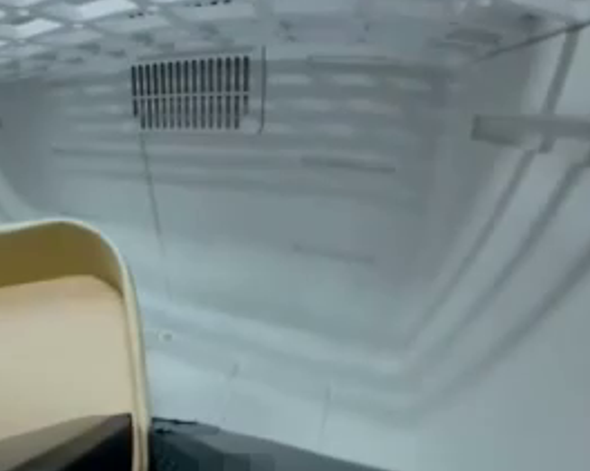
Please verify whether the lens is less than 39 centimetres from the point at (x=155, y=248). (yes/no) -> Yes.
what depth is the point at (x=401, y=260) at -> 24.1 centimetres.
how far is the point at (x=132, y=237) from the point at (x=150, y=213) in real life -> 3.0 centimetres.
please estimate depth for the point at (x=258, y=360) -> 26.9 centimetres.
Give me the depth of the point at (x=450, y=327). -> 25.1 centimetres.
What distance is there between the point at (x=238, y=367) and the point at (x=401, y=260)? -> 14.6 centimetres.
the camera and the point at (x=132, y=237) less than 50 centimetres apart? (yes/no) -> Yes.
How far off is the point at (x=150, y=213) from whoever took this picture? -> 25.0 centimetres.
